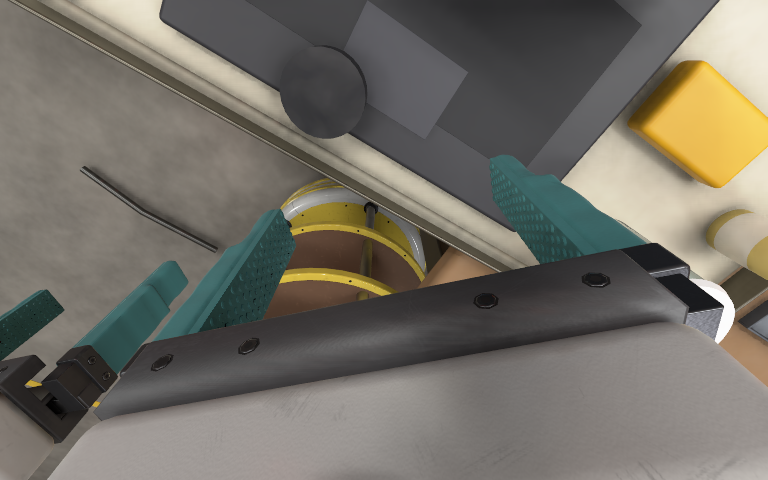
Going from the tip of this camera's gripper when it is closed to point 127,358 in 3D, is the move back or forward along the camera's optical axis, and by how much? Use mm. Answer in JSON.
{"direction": "forward", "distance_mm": 29}

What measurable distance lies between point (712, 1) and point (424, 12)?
0.897 ft

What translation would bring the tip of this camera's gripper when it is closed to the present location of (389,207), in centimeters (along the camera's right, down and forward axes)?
(0.5, -2.0, 22.5)

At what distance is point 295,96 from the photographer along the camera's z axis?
341 mm

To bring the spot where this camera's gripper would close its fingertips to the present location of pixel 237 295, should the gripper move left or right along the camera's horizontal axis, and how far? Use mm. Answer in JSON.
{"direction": "left", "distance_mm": 56}

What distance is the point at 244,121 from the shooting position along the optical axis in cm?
37.8

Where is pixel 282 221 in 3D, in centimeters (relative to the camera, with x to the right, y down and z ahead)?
(-5.4, -1.0, 18.2)

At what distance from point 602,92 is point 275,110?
35.8 cm

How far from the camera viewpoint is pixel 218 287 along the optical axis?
123 millimetres

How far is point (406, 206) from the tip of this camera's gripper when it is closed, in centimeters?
25.5

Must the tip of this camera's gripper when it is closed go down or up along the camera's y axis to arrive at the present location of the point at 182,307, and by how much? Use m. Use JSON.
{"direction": "down", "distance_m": 0.042}

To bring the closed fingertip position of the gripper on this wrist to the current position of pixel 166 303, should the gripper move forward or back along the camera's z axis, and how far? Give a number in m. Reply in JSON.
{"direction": "forward", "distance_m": 0.074}

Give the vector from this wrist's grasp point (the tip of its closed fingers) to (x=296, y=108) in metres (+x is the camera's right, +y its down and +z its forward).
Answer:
(-0.090, -0.114, 0.163)

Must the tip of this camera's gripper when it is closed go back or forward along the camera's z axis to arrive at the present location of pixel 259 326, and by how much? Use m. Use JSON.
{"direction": "back", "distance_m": 0.106}

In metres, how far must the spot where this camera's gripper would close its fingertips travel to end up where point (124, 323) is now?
0.183

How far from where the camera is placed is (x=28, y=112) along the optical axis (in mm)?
1189

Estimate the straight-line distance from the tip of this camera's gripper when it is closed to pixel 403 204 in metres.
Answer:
0.253

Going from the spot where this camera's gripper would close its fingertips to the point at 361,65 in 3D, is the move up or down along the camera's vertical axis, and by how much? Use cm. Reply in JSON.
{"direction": "up", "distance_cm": 15.9}

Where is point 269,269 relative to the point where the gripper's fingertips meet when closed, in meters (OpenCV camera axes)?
(-0.053, 0.032, -0.029)

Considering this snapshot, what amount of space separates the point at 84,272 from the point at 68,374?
174.5 centimetres
